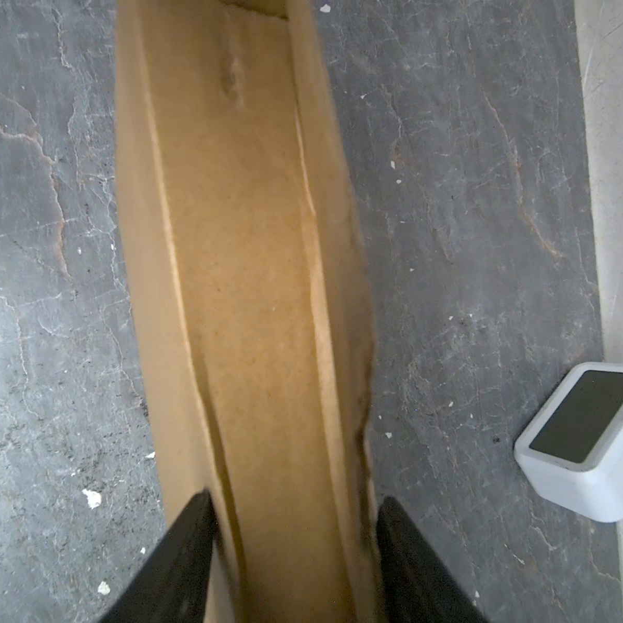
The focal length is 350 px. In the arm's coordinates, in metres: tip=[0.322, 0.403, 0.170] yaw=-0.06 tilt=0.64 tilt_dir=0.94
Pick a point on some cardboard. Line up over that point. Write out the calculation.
Cardboard: at (247, 278)
Where the gripper would land: (291, 512)
Error right in the picture ≈ -0.015 m
Error up in the picture ≈ 0.057 m
Picture right, in the arm's axes = (cos(yaw), sin(yaw)) = (cos(-0.06), sin(-0.06)) = (0.998, -0.060)
Picture up, in the arm's axes = (-sin(yaw), cos(yaw)) = (0.060, 0.998)
Move = error right × picture right + error up × picture up = -0.015 × (0.998, -0.060) + 0.057 × (0.060, 0.998) = (-0.012, 0.058) m
Target = tip + move = (0.322, 0.403) + (-0.012, 0.058) = (0.310, 0.461) m
Distance to move = √((-0.012)² + 0.058²) = 0.059 m
Lined up before the move (within 0.02 m)? 0.059 ≥ 0.02, so no
